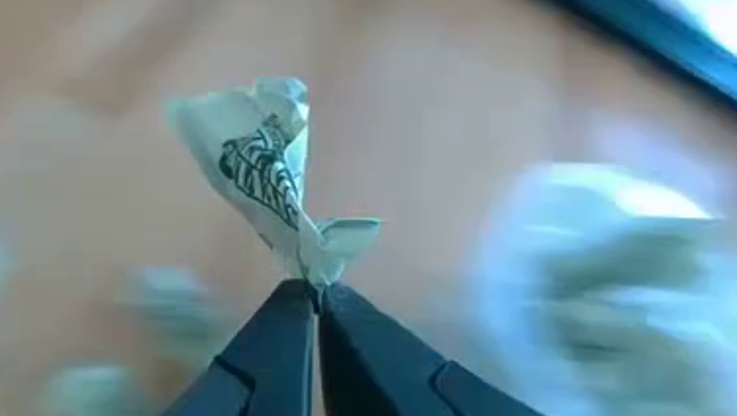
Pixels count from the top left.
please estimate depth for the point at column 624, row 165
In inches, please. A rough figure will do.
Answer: 15 in
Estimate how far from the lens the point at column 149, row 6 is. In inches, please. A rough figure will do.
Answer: 11 in
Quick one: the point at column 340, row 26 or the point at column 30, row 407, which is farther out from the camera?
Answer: the point at column 340, row 26
